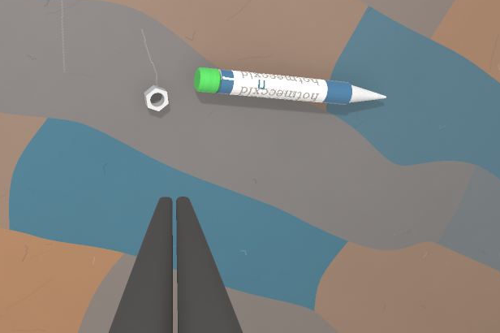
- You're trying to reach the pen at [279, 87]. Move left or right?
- Confirmed: right.
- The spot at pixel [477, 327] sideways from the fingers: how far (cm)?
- Around 18.9 centimeters right.
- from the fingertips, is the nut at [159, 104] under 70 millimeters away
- No
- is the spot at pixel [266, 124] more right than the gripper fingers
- Yes
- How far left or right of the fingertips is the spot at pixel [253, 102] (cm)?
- My estimate is 3.8 centimeters right.
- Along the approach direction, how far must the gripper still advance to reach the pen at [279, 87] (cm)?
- About 12.2 centimeters along the axis.
